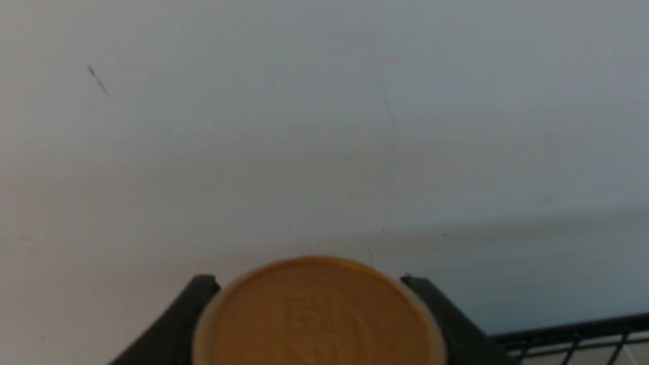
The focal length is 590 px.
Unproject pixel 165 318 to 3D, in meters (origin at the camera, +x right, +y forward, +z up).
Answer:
(-0.026, 0.095, -0.022)

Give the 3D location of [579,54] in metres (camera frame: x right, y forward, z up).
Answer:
(0.116, 0.278, 0.059)

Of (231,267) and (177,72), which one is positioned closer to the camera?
(177,72)

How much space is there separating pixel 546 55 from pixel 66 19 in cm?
20.4

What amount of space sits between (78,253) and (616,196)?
11.60 inches

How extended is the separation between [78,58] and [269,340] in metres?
0.18

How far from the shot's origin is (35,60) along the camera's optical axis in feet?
0.73

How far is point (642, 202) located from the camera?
1.169ft

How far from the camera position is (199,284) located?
11.1cm

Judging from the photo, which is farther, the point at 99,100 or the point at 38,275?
the point at 38,275

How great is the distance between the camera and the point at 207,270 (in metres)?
0.32

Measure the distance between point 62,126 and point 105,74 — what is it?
3.1cm

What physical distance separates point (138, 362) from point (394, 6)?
194 millimetres

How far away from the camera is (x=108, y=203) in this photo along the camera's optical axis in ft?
0.90

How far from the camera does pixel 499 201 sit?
13.10 inches

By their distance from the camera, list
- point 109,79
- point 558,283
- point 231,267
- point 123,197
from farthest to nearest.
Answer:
point 558,283 > point 231,267 > point 123,197 > point 109,79

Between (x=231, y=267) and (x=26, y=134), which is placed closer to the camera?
(x=26, y=134)

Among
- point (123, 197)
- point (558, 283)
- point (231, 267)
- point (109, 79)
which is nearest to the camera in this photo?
point (109, 79)

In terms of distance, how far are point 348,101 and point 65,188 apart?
13.3 cm

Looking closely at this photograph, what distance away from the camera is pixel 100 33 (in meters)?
0.22

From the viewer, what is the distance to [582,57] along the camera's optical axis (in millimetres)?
280

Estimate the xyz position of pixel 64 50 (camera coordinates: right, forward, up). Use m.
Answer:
(-0.099, 0.223, 0.050)

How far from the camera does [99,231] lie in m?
0.28
